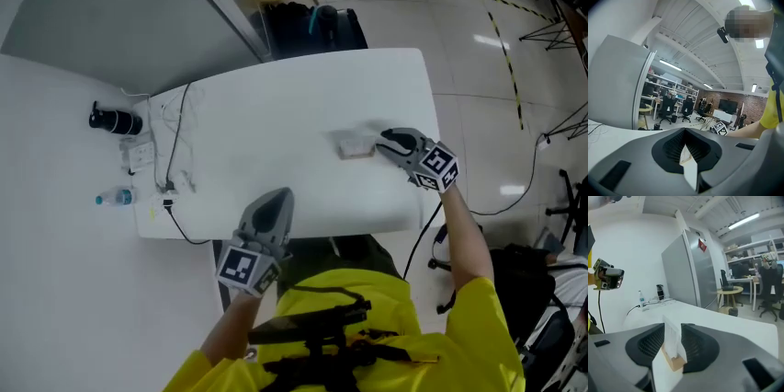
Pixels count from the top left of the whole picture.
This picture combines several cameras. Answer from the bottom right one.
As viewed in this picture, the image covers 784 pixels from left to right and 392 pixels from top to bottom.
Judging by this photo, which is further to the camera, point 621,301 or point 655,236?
point 655,236

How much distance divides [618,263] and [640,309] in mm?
790

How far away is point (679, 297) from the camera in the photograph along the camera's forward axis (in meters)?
0.85

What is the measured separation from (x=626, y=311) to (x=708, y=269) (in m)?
1.28

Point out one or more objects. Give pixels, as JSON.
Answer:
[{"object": "white rectangular card", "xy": [671, 339]}]

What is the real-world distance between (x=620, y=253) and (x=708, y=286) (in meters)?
1.36

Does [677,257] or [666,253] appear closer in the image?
[677,257]

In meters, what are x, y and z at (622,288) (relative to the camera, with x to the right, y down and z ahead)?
(-0.899, -0.068, 0.655)

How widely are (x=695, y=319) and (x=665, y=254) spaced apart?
912 millimetres

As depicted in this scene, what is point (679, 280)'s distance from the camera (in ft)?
2.50

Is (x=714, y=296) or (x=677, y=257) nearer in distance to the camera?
(x=677, y=257)

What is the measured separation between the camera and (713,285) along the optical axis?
2.901 ft

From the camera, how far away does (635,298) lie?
77.5 cm

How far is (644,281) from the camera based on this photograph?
84.7 centimetres

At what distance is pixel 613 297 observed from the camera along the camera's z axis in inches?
22.55

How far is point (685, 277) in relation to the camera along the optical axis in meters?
0.69

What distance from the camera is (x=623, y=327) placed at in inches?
12.88

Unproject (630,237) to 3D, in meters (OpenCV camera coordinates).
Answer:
(-0.878, -0.971, 0.622)
